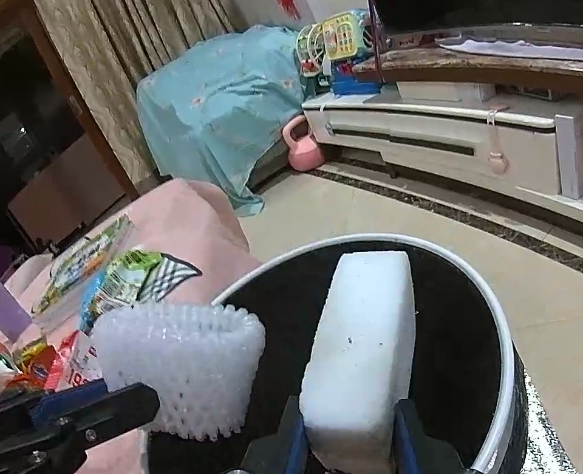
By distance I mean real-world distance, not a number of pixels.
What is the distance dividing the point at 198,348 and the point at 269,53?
1.728m

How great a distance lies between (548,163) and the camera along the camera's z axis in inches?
28.63

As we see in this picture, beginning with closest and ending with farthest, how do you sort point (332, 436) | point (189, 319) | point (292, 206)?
1. point (332, 436)
2. point (189, 319)
3. point (292, 206)

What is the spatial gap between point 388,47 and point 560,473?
1.342 m

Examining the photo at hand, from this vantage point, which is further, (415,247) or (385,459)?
(415,247)

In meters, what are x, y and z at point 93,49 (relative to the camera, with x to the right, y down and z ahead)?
(-1.308, -1.273, 1.970)

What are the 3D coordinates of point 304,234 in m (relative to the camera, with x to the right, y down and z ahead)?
(0.046, -0.008, 1.345)

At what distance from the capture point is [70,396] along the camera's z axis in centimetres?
14.3

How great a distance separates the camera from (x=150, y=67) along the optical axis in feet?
7.272

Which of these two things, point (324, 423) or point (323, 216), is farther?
point (323, 216)

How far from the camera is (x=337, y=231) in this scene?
1.267 meters

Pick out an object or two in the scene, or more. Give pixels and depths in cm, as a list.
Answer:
- foam block [362, 357]: 11.0 cm

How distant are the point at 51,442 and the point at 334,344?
10.8cm

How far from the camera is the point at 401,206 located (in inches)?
47.56

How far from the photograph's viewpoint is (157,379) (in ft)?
0.486

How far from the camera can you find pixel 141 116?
220.1 centimetres

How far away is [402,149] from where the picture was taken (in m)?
1.207

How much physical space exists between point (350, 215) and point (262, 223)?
41.5 centimetres
